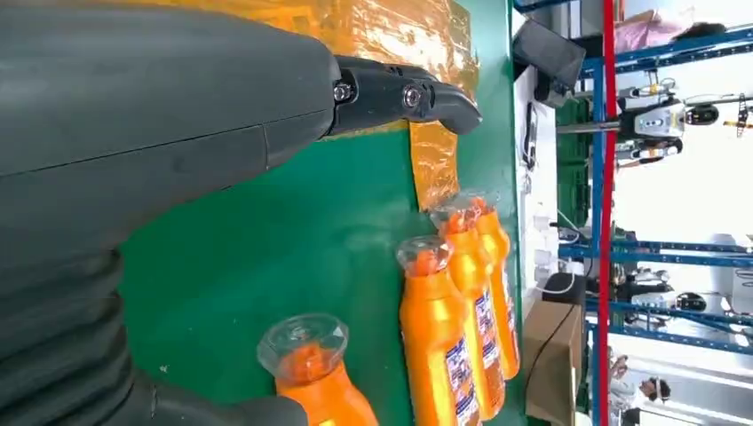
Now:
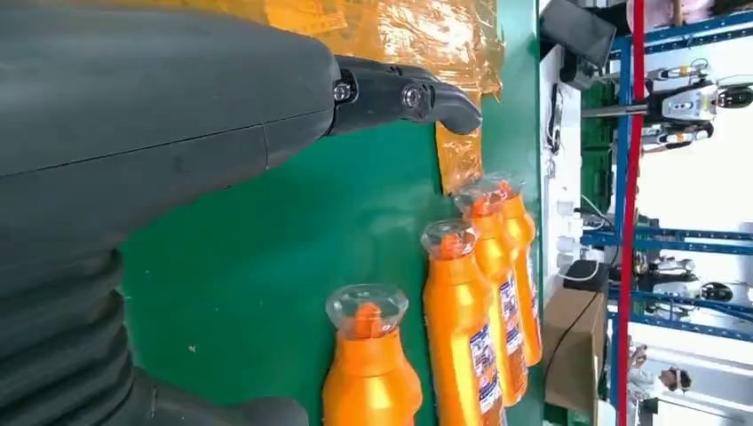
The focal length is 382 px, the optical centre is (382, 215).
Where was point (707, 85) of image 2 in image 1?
[675, 103]
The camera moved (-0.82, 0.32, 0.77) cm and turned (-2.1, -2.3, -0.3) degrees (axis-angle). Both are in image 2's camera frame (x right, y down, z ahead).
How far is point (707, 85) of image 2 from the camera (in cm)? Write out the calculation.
Same point in image 1: (675, 103)
Lens distortion: small
Without the rotation = (675, 103) rotated by (2.1, 2.3, 0.3) degrees = (704, 85)
Shift in x = 704 − 707 = -3 px, too small to triangulate
Estimated depth ≈ 242.7 cm
